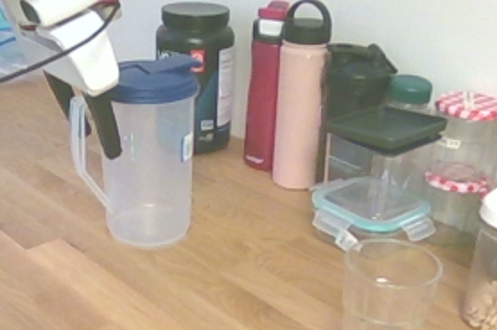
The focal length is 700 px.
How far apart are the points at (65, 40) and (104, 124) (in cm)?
12.0
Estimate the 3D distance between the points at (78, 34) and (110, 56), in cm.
3.8
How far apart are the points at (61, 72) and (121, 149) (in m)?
0.11
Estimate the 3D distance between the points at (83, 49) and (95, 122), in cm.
10.1
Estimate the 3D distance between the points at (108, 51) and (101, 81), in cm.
3.0
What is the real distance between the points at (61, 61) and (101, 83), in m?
0.06
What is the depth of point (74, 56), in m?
0.68
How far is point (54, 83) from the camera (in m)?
0.83
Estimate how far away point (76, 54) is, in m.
0.68
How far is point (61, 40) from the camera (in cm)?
67.4
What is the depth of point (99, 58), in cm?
69.3
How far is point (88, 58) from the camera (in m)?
0.69
